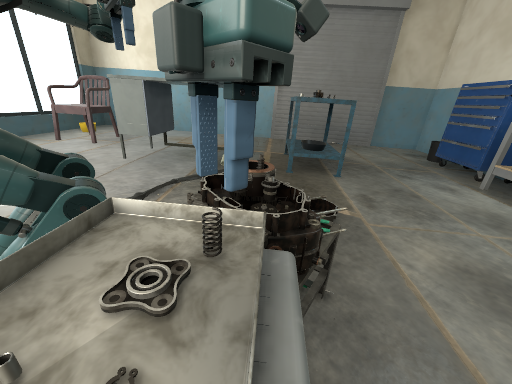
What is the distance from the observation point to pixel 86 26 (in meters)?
0.711

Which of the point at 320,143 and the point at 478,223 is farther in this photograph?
the point at 320,143

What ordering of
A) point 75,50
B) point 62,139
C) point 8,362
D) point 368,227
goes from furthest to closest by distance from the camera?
point 75,50, point 62,139, point 368,227, point 8,362

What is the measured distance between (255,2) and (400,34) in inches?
181.20

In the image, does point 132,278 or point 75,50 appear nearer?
point 132,278

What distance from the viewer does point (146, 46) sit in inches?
148.34

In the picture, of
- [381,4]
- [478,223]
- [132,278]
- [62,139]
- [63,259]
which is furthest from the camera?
[381,4]

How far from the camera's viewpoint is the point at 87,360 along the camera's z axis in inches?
5.17

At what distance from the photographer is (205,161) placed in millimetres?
218

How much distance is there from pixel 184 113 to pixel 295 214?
13.916 feet

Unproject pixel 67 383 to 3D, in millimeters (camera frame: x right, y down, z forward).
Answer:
(-103, 104, 120)

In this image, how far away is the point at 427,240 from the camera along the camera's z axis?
1.214m

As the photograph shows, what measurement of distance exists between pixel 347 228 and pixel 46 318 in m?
1.315

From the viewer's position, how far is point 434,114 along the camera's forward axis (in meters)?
3.634

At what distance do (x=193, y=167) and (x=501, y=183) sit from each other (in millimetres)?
3225

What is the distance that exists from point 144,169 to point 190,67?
2100 mm

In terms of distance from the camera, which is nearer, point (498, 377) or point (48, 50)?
point (498, 377)

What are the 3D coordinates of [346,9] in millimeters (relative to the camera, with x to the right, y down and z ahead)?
(1364, -2750, 3332)

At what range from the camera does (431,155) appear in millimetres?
3132

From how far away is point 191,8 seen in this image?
0.135 metres

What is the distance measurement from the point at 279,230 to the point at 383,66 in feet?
13.964

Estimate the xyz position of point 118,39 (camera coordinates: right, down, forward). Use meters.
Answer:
(-0.382, -0.423, 0.614)

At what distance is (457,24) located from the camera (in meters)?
3.304
